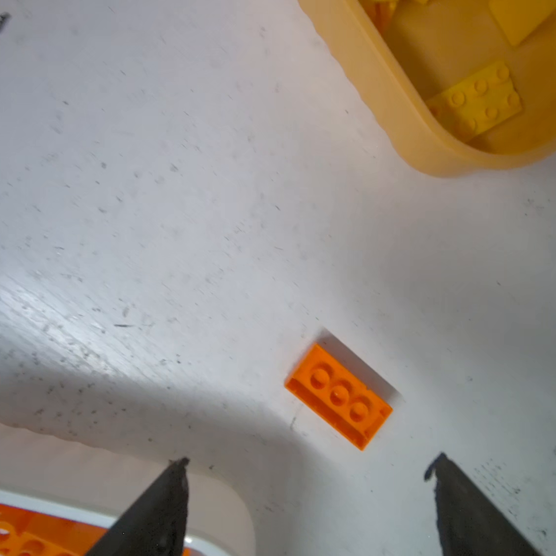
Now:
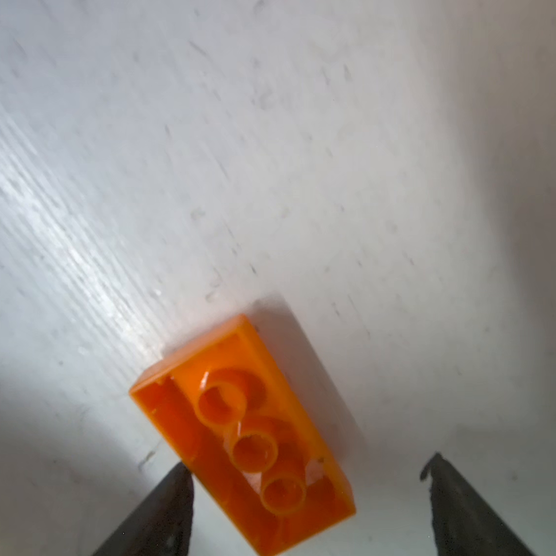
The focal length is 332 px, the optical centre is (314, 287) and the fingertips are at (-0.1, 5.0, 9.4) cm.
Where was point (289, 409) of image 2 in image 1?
[347, 373]
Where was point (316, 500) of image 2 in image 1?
[373, 413]
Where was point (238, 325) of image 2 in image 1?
[316, 343]
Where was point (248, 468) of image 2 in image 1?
[338, 406]
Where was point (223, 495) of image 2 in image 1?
[332, 421]
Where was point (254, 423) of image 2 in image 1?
[334, 385]
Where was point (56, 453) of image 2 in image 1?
[254, 431]
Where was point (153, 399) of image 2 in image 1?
[292, 386]
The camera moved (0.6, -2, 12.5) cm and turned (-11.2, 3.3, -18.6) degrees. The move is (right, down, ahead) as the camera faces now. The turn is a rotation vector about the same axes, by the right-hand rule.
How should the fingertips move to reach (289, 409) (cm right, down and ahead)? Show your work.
In image 1: (347, 373)
Lens distortion: small
Without the rotation = (347, 373) rotated by (11.2, -3.3, 18.6) degrees = (309, 310)
Disparity in y = 310 - 409 = -99 px
Pixels from centre = 310 - 287 = 23 px
Depth = (focal length * move down - pixels from centre * move ahead) / disparity = (332 * (-2) - 23 * 12.5) / (-99) = (-664 - 287.5) / (-99) = -951.5 / (-99) = 9.6 cm
Right of the camera ~ -0.7 cm
Down from the camera ~ 3.3 cm
From the fingertips = (right, down, depth) - fingertips = (-0.7, 3.3, 9.6) - (-0.1, 5.0, 9.4) = (-0.6, -1.7, 0.2) cm
Between the fingers? maybe
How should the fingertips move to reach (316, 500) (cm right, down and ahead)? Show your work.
In image 1: (373, 413)
Lens distortion: small
Without the rotation = (373, 413) rotated by (11.2, -3.3, 18.6) degrees = (321, 352)
Disparity in y = 352 - 500 = -148 px
Pixels from centre = 352 - 287 = 65 px
Depth = (focal length * move down - pixels from centre * move ahead) / disparity = (332 * (-2) - 65 * 12.5) / (-148) = (-664 - 812.5) / (-148) = -1476.5 / (-148) = 10.0 cm
Right of the camera ~ 0.1 cm
Down from the camera ~ 6.0 cm
From the fingertips = (right, down, depth) - fingertips = (0.1, 6.0, 10.0) - (-0.1, 5.0, 9.4) = (0.2, 1.0, 0.6) cm
Between the fingers? maybe
